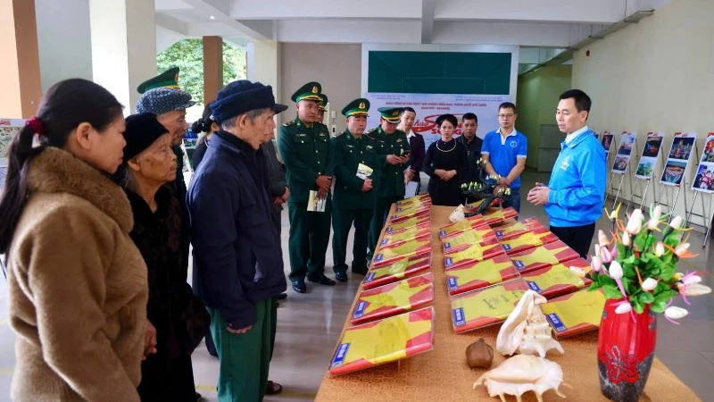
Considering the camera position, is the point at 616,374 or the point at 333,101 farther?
the point at 333,101

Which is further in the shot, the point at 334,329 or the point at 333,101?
the point at 333,101

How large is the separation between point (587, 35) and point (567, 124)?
8.41 m

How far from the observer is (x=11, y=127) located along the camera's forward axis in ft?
11.2

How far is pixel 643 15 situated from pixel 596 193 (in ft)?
22.9

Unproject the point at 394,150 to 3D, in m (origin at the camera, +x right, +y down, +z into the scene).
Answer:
(0.33, -0.45, 4.22)

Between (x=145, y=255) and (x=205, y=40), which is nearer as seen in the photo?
(x=145, y=255)

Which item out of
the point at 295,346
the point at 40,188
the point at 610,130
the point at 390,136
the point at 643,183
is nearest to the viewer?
the point at 40,188

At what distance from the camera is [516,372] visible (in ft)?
3.50

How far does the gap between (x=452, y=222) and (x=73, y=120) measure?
2.10 meters

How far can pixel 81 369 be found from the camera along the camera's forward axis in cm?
93

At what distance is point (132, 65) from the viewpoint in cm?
521

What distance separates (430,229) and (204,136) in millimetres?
1358

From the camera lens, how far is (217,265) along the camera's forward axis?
4.96ft

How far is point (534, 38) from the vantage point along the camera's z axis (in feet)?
32.4

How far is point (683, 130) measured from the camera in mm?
6535

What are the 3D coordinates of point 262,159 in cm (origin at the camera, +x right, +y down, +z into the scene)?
(-38, -17, 189)

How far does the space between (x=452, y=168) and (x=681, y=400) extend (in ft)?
11.1

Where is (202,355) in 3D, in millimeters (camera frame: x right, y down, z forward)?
(-853, 853, 2607)

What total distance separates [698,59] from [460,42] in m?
4.56

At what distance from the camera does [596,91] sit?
9.66m

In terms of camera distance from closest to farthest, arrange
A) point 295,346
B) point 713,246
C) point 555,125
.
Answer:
1. point 295,346
2. point 713,246
3. point 555,125

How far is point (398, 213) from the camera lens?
3012 millimetres
